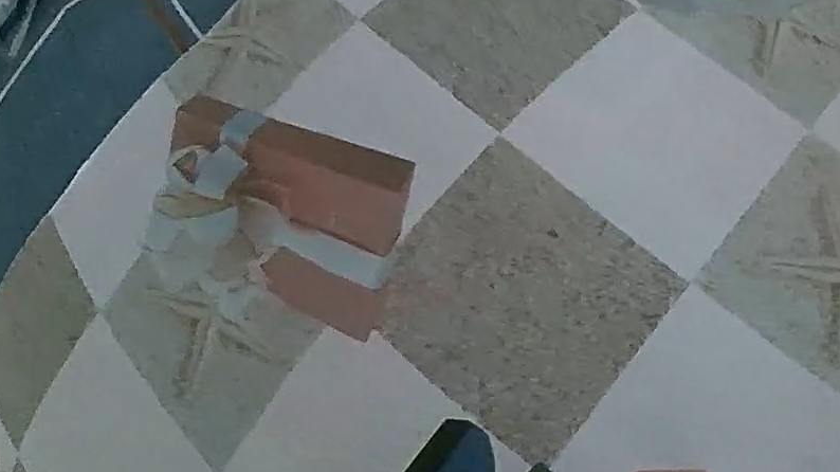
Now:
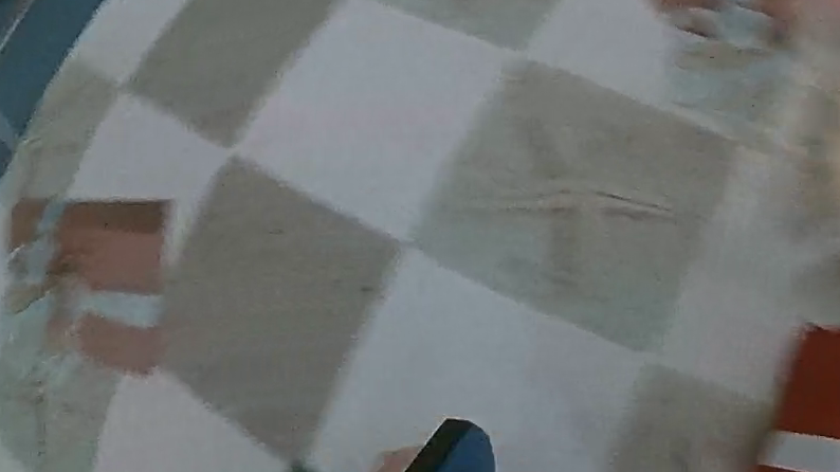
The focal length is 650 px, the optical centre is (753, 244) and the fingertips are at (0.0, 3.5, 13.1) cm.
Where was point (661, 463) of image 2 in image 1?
out of view
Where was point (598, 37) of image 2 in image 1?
out of view
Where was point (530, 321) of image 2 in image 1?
[798, 378]
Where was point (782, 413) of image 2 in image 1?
out of view
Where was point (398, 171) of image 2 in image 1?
[689, 210]
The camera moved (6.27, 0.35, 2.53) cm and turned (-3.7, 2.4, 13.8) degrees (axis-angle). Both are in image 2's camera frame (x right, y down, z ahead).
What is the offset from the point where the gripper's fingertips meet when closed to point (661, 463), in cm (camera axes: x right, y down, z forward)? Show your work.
In image 1: out of view, so can't triangulate
Estimated depth ~ 13.9 cm
Right of the camera ~ -2.1 cm
Down from the camera ~ 4.9 cm
Offset = (right, down, depth) - fingertips = (-2.1, 4.9, 13.9) - (0.0, 3.5, 13.1) = (-2.1, 1.4, 0.8) cm
Would the fingertips close on that exact spot? maybe
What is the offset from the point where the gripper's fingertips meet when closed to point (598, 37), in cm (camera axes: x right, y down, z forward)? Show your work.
In image 1: out of view, so can't triangulate
Estimated depth ~ 17.3 cm
Right of the camera ~ -4.4 cm
Down from the camera ~ -5.8 cm
Offset = (right, down, depth) - fingertips = (-4.4, -5.8, 17.3) - (0.0, 3.5, 13.1) = (-4.4, -9.3, 4.2) cm
Would the fingertips close on that exact spot? no
